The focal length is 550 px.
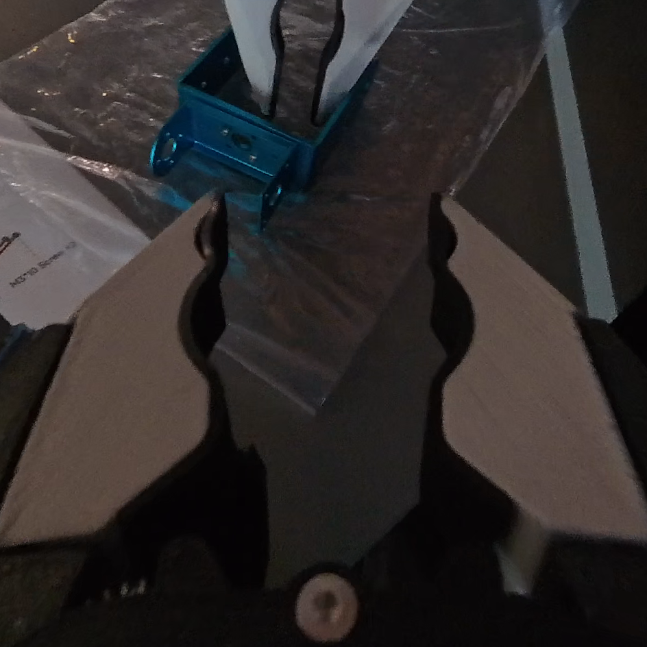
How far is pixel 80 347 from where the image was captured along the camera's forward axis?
8.8 cm

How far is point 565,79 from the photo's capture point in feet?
0.839

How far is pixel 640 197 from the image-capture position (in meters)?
0.230

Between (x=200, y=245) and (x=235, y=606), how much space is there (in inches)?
2.80

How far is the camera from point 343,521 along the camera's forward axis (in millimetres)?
162

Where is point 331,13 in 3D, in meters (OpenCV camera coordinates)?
(0.004, -0.152, 0.250)

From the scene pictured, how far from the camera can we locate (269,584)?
0.504 feet

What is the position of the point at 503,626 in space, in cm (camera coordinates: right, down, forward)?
(1.6, 2.7, 5.4)

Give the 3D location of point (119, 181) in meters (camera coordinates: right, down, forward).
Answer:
(-0.073, -0.052, 0.195)

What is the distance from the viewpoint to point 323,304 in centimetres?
18.7

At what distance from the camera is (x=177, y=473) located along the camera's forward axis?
71 millimetres

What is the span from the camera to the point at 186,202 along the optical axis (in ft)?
0.640

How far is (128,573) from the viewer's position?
7.0cm
